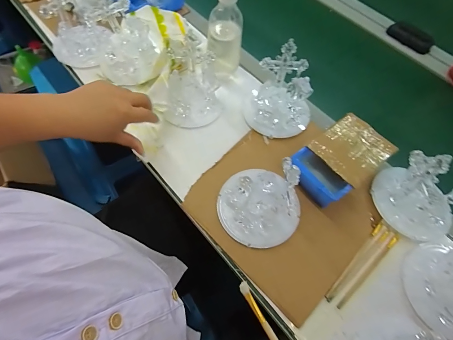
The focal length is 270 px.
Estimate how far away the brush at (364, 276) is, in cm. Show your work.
Edges: (395, 236), (336, 307)
True size parallel to the image plane: about 13.8 cm
Size in pixels = sqrt((395 - 336)^2 + (307 - 236)^2) = 92 px
Distance = focal length * true size / size in pixels = 270 * 13.8 / 92 = 40.5 cm
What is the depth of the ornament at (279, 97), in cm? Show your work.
Edges: (293, 38), (260, 134)
True size parallel to the image plane: about 18.3 cm
Size in pixels = sqrt((293 - 260)^2 + (134 - 38)^2) = 102 px
Distance = focal length * true size / size in pixels = 270 * 18.3 / 102 = 48.4 cm
